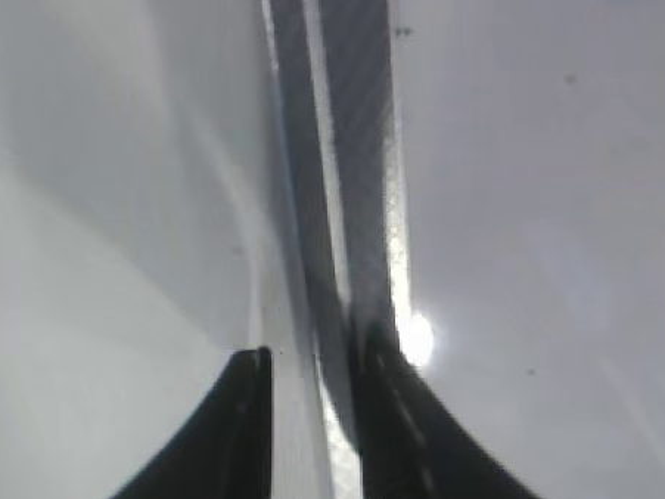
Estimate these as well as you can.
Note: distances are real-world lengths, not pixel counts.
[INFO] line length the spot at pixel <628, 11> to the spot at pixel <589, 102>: 1.3 cm
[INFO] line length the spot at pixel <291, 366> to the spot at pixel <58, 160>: 5.2 cm
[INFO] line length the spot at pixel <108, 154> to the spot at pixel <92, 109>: 0.7 cm
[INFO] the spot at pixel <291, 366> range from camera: 12.6 cm
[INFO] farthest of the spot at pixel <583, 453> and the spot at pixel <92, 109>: the spot at pixel <583, 453>
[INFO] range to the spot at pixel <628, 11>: 9.7 cm
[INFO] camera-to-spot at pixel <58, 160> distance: 10.2 cm
